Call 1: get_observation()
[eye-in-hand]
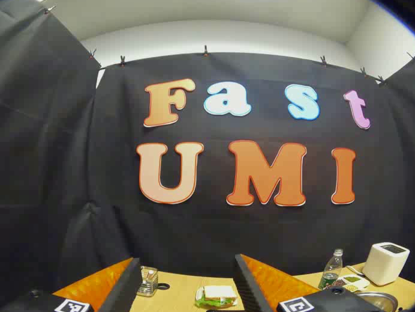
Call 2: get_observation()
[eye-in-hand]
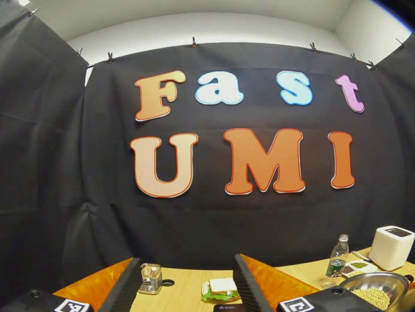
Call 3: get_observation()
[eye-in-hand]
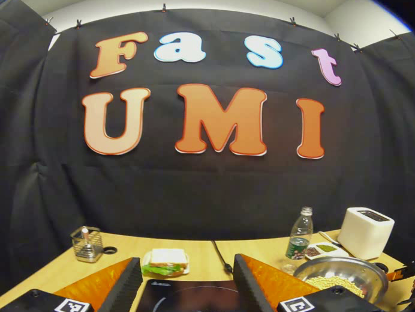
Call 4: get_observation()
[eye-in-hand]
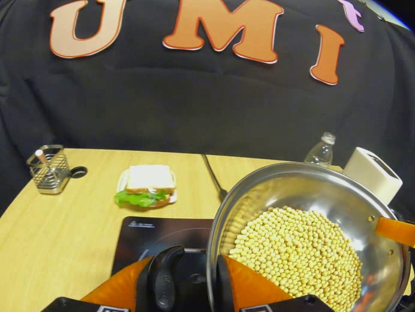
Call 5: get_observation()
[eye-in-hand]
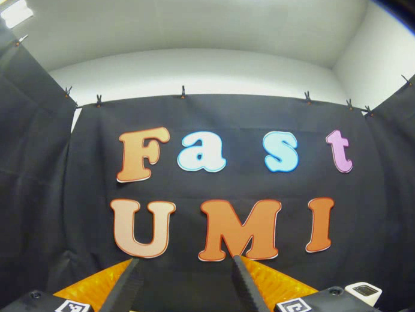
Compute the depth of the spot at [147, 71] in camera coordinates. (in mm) approx. 1563 millimeters
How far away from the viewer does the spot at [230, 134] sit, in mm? approx. 933 millimeters
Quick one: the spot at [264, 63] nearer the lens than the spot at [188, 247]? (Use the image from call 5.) no
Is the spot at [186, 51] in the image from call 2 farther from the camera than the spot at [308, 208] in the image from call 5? yes
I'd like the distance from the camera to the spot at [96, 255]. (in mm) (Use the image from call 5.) approx. 700 millimeters
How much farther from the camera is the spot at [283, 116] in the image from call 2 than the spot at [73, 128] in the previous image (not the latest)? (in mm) 242 millimeters
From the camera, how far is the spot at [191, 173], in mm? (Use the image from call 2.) approx. 795 millimeters
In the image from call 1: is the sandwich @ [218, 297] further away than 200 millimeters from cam yes
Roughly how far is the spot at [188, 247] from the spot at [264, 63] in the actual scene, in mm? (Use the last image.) approx. 1940 millimeters
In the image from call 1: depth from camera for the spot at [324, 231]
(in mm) approx. 720 millimeters
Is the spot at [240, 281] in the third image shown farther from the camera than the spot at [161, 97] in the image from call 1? no
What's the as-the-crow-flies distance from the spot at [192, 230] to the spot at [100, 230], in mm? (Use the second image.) approx. 430 millimeters
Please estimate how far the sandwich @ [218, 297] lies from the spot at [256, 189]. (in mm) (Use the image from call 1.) approx. 497 millimeters
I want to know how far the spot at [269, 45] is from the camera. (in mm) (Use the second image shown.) approx. 910 millimeters
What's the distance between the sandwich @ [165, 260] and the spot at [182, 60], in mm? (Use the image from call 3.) approx. 837 millimeters
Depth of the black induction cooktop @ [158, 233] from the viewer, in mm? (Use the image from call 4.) approx. 268 millimeters
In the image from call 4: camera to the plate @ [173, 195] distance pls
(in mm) approx. 407 millimeters
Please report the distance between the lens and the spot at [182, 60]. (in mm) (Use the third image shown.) approx. 726 millimeters
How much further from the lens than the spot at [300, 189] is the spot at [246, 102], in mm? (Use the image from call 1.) approx. 117 millimeters
